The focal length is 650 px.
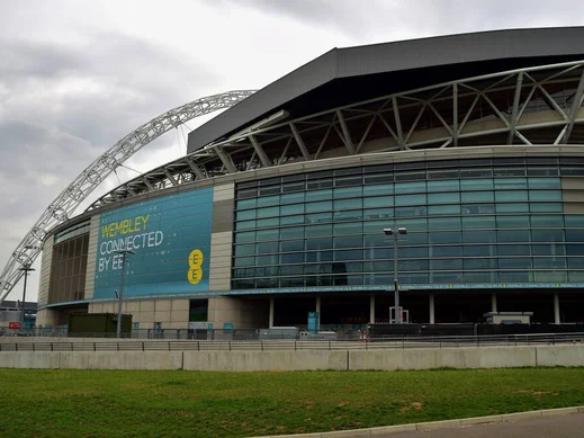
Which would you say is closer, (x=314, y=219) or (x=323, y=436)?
(x=323, y=436)

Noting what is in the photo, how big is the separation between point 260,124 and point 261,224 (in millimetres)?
12265

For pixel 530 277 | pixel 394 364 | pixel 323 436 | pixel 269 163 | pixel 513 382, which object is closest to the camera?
pixel 323 436

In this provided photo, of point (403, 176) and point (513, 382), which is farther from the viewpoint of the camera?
point (403, 176)

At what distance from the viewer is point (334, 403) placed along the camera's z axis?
19.3m

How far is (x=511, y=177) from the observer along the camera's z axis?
185ft

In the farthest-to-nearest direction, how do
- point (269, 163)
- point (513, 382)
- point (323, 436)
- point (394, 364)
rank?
point (269, 163) → point (394, 364) → point (513, 382) → point (323, 436)

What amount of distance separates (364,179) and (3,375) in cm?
3859

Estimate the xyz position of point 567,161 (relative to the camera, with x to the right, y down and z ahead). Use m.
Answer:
(23.80, -4.96, 55.84)

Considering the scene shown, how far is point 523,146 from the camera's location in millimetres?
56053

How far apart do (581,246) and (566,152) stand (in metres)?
8.12

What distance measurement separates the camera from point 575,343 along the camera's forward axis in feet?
106

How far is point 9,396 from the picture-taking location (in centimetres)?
2137

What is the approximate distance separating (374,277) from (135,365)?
30.7 meters

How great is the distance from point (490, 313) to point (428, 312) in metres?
16.0

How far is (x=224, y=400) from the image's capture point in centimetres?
2010

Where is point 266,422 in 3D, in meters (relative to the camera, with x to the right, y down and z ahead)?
(-0.68, 5.35, 17.12)

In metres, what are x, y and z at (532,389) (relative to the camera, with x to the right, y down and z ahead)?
(8.08, 5.70, 21.71)

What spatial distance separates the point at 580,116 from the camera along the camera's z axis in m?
59.5

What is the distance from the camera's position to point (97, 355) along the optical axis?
31926 mm

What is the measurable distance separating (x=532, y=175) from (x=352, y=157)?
1598 cm

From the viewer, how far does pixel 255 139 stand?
72138 millimetres
